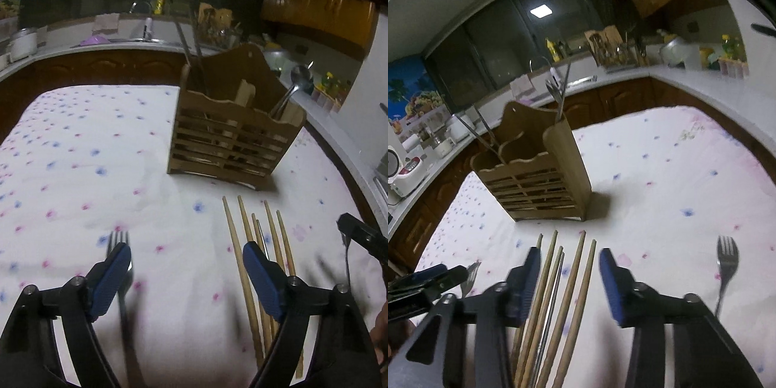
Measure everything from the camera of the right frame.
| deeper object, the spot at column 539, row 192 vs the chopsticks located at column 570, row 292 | The spot at column 539, row 192 |
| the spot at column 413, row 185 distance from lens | 84.5 cm |
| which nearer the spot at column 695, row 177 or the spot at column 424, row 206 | The spot at column 695, row 177 |
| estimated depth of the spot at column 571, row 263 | 21.7 cm |
